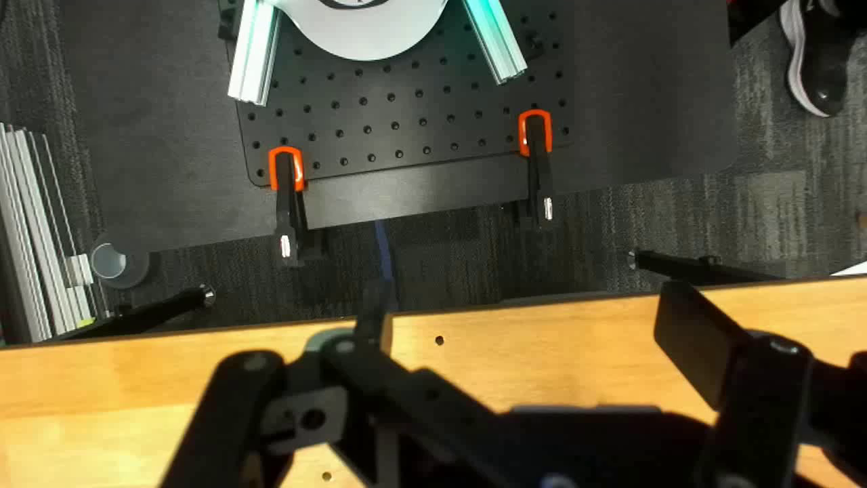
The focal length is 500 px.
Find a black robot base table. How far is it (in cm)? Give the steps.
Pixel: (406, 197)
Edge pixels: (85, 126), (733, 126)
Size in the image = 733 − 85 = 648 px
Real size ≈ 59.0 cm
Distance = focal length × real size ÷ size in the image = 500 × 59.0 ÷ 648 = 45.5 cm
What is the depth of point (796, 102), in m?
1.19
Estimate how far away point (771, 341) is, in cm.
12.1
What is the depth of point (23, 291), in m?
1.19
